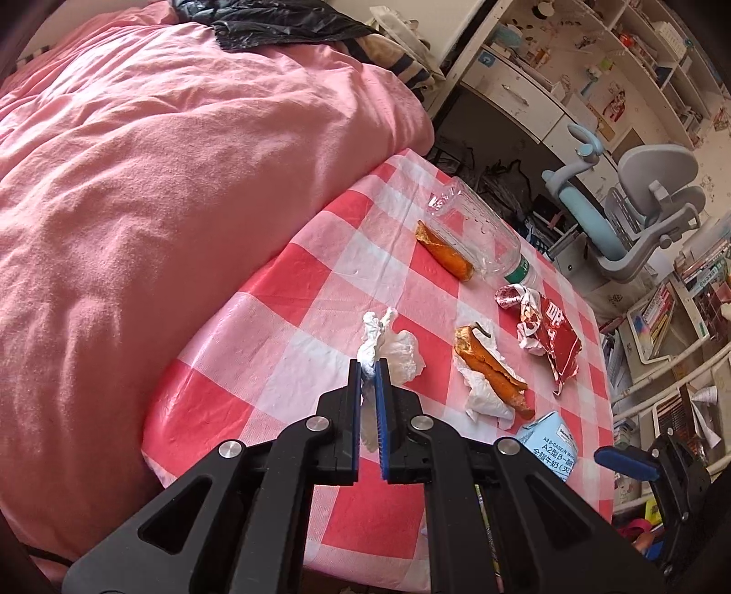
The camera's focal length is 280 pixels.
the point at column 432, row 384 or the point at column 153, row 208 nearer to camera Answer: The point at column 153, row 208, I think.
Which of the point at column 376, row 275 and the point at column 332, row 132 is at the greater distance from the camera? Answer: The more distant is the point at column 332, row 132.
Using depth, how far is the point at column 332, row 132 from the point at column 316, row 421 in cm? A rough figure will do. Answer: That's roughly 28 centimetres.
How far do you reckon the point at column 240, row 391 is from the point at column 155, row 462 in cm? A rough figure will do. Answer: Looks like 6 centimetres.
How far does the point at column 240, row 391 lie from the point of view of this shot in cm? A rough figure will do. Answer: It's 13 centimetres away.
